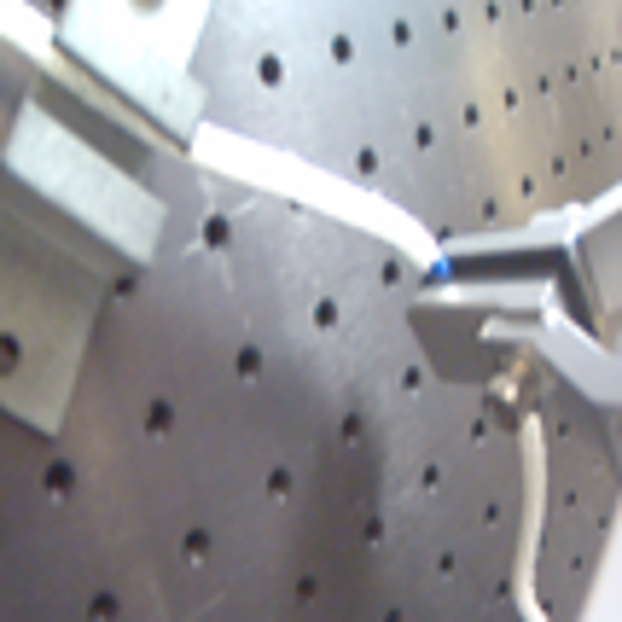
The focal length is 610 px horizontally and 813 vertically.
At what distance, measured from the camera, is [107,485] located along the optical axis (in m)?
0.126

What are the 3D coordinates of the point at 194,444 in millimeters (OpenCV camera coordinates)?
(-27, 23, 138)

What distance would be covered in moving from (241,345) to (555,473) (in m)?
0.147

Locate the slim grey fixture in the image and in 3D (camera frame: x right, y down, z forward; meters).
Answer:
(78, 148), at (-0.038, -0.020, 0.094)

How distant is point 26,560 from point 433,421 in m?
0.120

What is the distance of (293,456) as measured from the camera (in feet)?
0.505

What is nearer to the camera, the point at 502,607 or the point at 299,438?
the point at 299,438

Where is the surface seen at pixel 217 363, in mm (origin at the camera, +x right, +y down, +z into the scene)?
(-22, 9, 142)

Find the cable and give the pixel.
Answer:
(311,194)

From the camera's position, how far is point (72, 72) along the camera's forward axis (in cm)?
11.0

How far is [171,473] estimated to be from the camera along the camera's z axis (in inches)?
5.29

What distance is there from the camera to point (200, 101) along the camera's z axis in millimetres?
107

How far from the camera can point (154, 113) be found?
10.3cm

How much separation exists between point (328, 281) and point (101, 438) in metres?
0.066

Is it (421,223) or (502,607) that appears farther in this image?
(502,607)

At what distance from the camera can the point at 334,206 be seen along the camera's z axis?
129 mm

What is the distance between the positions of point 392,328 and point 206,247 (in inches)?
2.37

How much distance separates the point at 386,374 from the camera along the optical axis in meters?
0.173

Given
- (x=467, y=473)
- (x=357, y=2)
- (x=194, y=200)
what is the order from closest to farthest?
(x=194, y=200)
(x=357, y=2)
(x=467, y=473)
